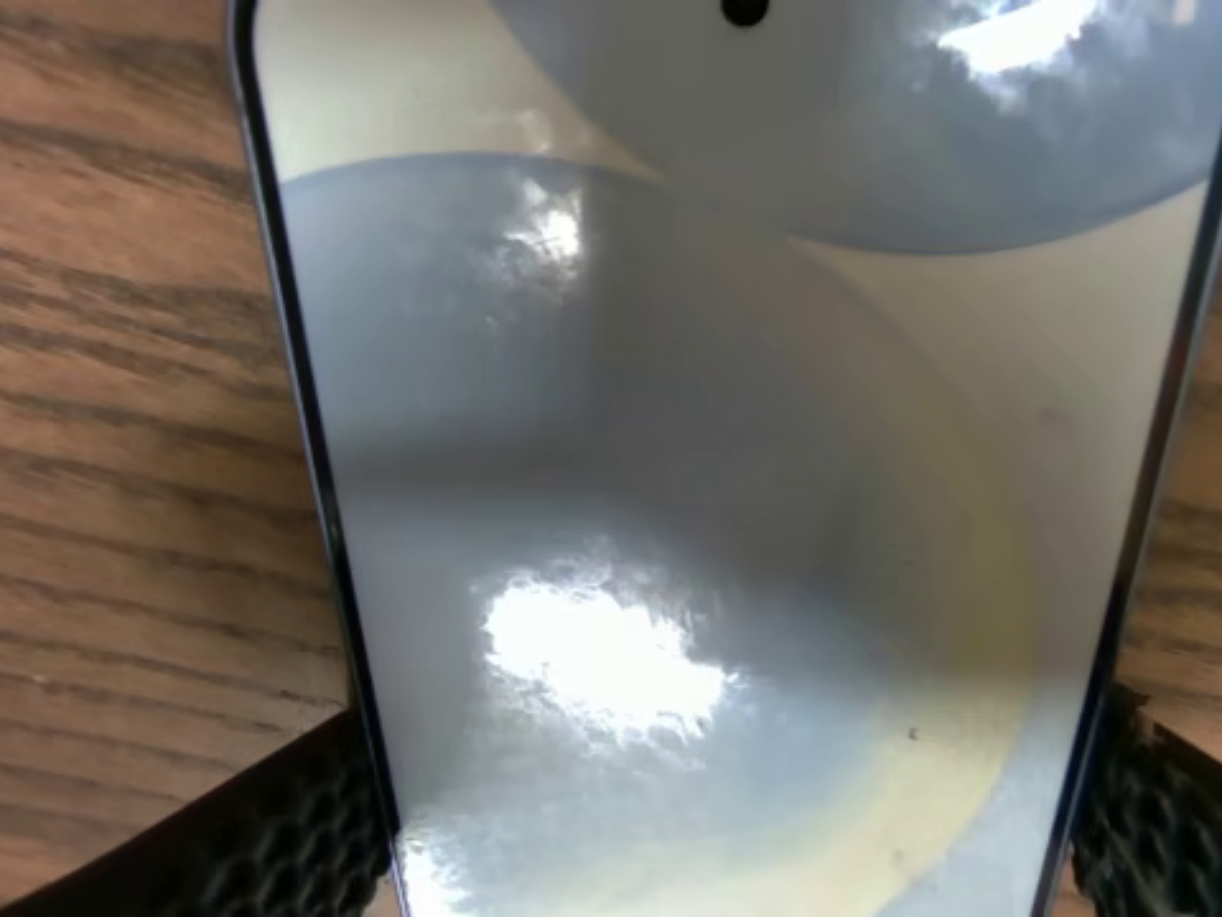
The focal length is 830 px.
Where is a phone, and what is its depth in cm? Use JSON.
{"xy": [742, 266], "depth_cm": 6.9}
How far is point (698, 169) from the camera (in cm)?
6.6
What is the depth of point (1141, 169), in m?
0.067
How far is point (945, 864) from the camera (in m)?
0.093
